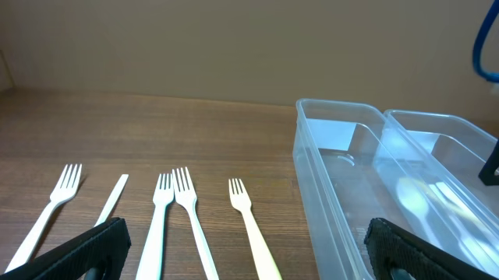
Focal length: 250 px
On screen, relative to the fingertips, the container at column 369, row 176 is higher.
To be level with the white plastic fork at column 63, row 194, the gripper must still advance 7 in.
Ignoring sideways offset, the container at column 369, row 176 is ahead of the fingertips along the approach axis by 11 in.
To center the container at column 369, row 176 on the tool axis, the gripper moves 8 in to the right and 6 in down.
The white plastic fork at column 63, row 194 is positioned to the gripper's left.
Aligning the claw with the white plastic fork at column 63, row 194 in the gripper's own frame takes 9 in to the left and 5 in down.
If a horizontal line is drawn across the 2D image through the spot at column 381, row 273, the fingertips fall above it.
